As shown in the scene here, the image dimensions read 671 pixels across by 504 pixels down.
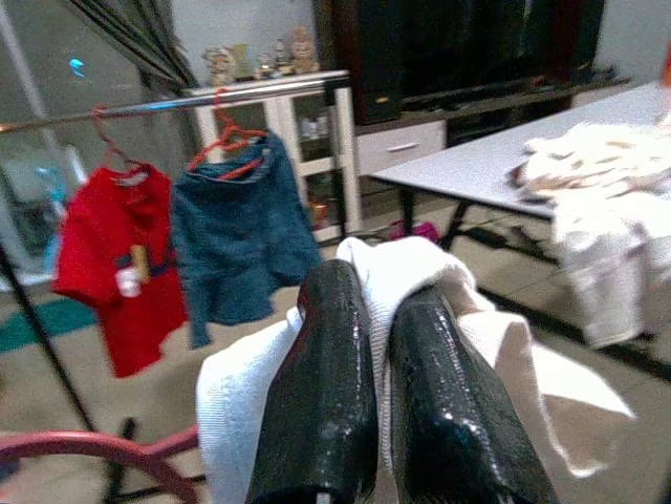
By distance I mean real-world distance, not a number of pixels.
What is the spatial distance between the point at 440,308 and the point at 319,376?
2.7 centimetres

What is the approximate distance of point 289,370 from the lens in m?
0.07

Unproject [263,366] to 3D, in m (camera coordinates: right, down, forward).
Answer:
(-0.018, 0.029, 0.105)

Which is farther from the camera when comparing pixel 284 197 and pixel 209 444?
pixel 284 197

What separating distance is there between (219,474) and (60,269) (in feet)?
2.47

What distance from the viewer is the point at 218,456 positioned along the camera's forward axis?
10.1 centimetres

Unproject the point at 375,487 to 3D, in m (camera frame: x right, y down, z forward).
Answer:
(0.007, 0.039, 0.070)

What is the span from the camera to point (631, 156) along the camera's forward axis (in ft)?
2.22

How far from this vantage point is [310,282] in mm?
85

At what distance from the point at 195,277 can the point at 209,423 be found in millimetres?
717

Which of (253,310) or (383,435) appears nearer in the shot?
(383,435)

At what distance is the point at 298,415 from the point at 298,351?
0.01m

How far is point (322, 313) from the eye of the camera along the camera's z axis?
0.242 feet

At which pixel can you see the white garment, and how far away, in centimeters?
(419, 273), 8.5 centimeters

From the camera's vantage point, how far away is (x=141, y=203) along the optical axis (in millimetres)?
857

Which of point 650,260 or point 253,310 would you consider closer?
point 650,260

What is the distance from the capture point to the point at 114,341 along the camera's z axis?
80.8 centimetres

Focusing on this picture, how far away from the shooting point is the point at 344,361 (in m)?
0.07
